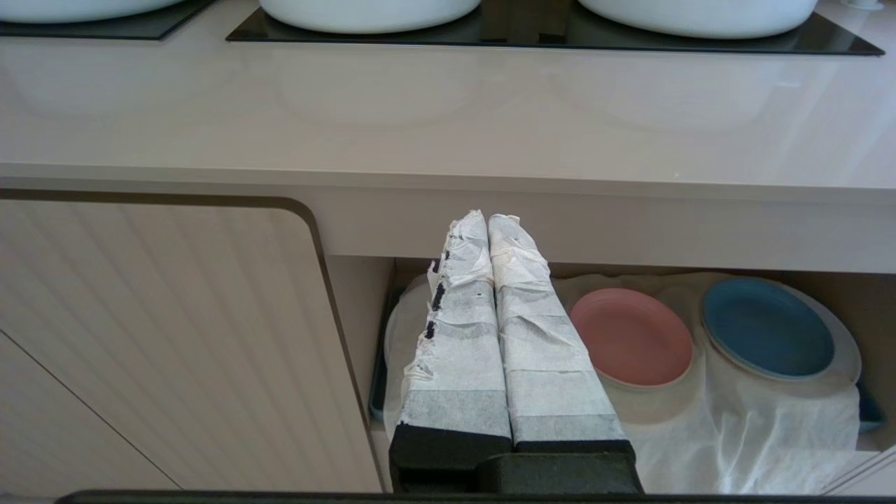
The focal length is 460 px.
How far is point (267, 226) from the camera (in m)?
0.399
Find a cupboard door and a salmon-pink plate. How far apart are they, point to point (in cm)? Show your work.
Cupboard door: at (162, 343), depth ≈ 53.3 cm
Salmon-pink plate: at (632, 338), depth ≈ 74.6 cm
Gap across the image ≈ 63.8 cm
Depth gap = 74.6 − 53.3 = 21.3 cm
Straight-line distance = √(gap across the image² + depth gap²) = √(63.8² + 21.3²) = 67.3 cm
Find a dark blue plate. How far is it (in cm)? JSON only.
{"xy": [767, 327], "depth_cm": 74.7}
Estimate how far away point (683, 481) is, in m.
0.704
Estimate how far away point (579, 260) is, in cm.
42.9
